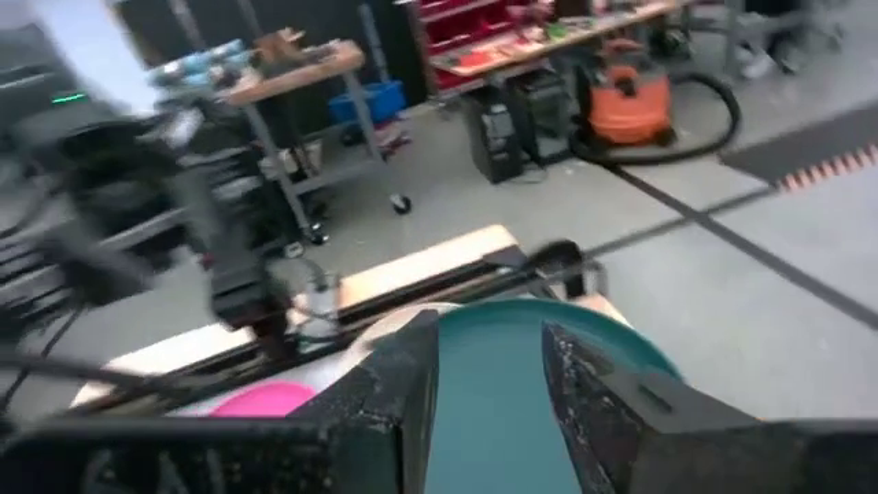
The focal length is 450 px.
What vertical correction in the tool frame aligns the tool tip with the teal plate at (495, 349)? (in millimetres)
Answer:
down by 112 mm
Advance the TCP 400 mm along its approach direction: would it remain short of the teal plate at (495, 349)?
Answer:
no
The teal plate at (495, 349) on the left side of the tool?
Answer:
no
